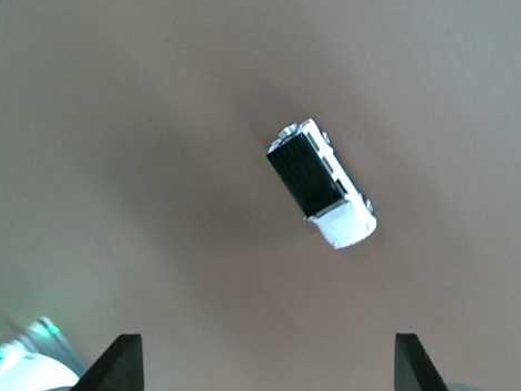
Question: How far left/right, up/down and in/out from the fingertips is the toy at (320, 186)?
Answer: Right 1.2 inches, up 1.4 inches, forward 8.9 inches

